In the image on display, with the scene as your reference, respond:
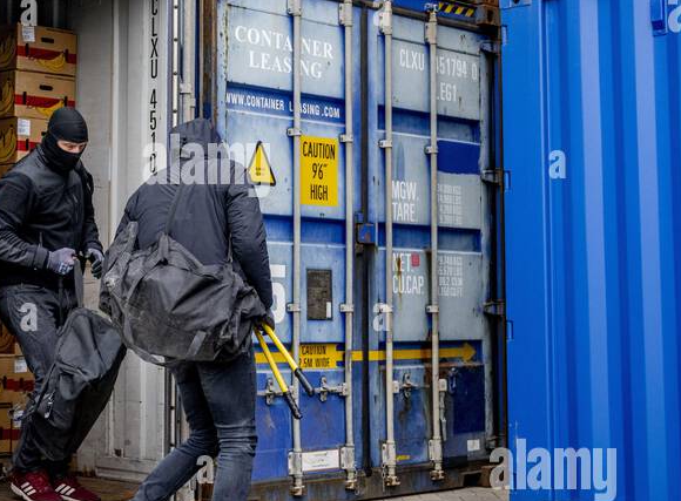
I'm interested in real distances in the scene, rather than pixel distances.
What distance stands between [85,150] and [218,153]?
107 inches

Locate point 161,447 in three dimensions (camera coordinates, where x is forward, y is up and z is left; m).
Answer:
(8.02, -1.19, 1.08)

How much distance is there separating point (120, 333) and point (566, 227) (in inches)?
104

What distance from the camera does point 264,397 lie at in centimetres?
820

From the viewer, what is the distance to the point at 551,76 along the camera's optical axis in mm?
7603

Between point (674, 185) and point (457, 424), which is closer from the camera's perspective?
point (674, 185)

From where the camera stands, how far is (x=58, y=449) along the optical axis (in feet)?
23.6

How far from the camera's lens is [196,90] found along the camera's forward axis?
25.7 ft

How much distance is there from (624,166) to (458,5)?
2983 millimetres

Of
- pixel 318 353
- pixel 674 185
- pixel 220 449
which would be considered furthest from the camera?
pixel 318 353

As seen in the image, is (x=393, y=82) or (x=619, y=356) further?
(x=393, y=82)

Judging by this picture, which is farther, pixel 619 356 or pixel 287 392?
pixel 619 356

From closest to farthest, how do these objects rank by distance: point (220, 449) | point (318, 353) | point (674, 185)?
1. point (220, 449)
2. point (674, 185)
3. point (318, 353)

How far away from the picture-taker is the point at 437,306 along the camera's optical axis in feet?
30.8

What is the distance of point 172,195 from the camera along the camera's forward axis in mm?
5877

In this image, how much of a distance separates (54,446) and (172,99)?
79.3 inches

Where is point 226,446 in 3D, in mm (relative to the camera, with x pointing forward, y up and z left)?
(5910, -864, 506)

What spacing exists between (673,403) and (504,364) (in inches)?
116

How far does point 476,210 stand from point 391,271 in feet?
3.74

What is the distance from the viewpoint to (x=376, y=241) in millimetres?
8983

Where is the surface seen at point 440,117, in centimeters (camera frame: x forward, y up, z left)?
(963, 94, -71)

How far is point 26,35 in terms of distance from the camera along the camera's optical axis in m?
8.13

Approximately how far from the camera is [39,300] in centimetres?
725
